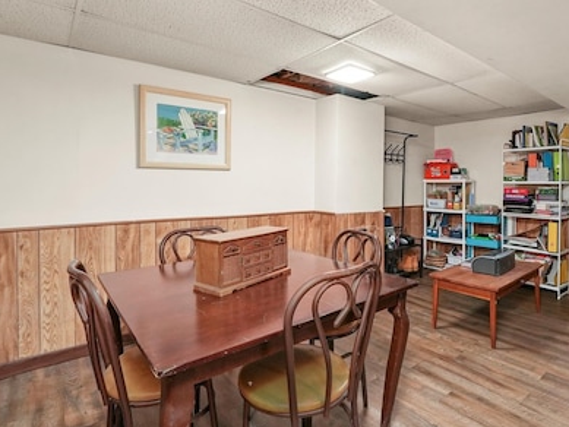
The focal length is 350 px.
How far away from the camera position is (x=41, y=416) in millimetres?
2216

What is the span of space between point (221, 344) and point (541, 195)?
4.22m

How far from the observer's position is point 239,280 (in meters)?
1.74

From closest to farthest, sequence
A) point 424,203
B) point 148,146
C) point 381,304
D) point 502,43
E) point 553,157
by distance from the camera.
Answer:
point 381,304 < point 502,43 < point 148,146 < point 553,157 < point 424,203

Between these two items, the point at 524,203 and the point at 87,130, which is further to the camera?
the point at 524,203

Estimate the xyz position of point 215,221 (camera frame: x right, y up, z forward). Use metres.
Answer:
(-0.59, -0.05, 3.38)

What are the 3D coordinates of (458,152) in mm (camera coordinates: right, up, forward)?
(2635, 920, 4966)

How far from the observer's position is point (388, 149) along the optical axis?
4.77 meters

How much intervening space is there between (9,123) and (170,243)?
1371 mm

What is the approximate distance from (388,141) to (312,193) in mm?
1576

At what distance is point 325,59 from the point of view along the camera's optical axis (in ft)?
8.54

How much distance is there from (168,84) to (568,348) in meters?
3.84

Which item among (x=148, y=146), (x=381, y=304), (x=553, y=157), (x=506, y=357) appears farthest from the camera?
(x=553, y=157)

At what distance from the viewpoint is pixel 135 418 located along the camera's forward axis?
2.16m

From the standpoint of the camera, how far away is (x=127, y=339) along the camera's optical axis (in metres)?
3.07

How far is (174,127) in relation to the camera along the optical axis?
3.12 metres

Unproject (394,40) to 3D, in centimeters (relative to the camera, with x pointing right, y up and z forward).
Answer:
(73, 115, 217)

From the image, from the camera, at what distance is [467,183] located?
4602 mm

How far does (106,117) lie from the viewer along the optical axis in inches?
113

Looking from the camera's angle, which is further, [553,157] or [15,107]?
[553,157]

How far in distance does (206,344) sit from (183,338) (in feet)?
0.32

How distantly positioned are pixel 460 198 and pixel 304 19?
3600 millimetres

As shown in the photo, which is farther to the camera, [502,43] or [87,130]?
[87,130]
